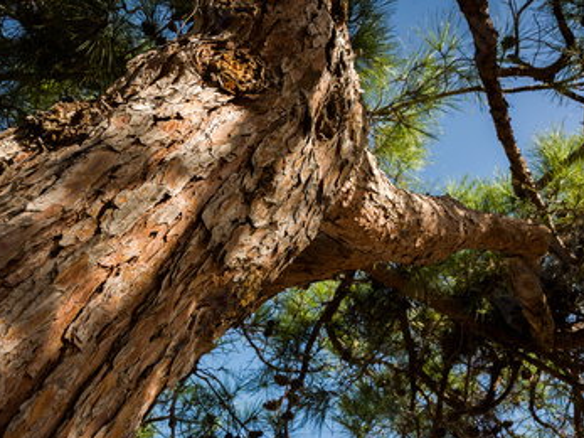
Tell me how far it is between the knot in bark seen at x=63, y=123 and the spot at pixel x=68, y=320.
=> 38.8 cm
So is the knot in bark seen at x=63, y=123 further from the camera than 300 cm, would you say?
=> no
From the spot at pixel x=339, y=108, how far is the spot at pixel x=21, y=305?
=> 76.6 cm
